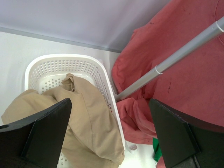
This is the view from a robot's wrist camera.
From the end effector fingertips to the white basket seen at 63,57 it is 13.2 inches.
